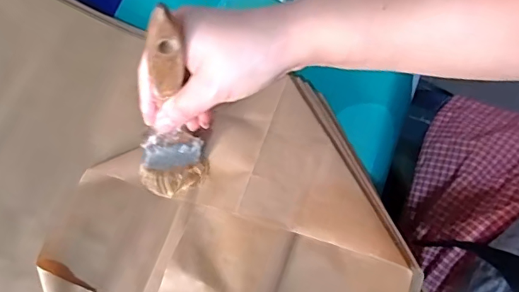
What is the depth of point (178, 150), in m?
0.326
